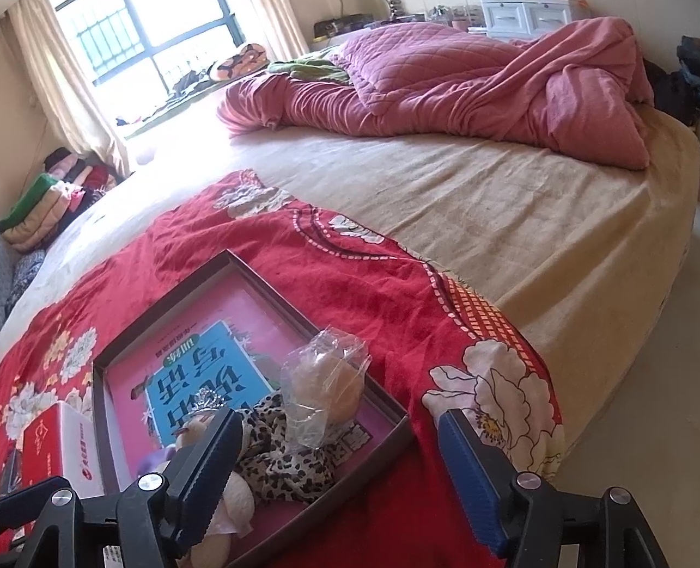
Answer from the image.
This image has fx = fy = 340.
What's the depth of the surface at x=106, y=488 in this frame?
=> 7.2 in
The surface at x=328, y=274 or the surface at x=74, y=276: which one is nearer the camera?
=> the surface at x=328, y=274
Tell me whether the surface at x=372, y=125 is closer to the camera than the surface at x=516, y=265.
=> no
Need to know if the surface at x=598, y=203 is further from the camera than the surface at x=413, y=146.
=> no
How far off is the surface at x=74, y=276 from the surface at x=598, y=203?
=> 43.2 in
